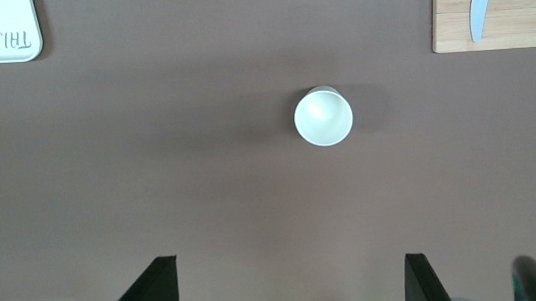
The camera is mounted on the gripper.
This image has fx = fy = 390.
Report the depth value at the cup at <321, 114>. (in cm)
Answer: approx. 56.8 cm
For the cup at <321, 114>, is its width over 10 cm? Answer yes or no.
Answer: no
